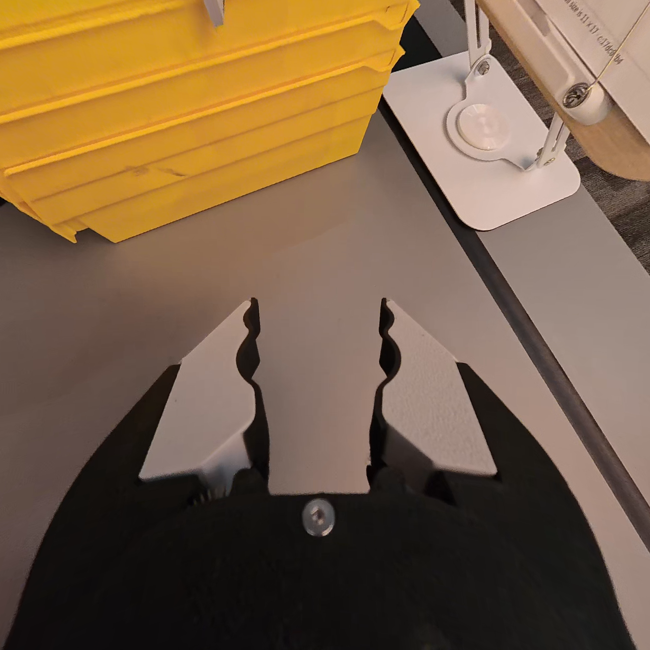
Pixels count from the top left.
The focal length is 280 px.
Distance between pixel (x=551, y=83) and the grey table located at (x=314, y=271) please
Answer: around 20.3cm
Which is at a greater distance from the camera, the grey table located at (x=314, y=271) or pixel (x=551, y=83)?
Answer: the grey table located at (x=314, y=271)
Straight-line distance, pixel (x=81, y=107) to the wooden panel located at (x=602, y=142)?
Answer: around 30.1cm
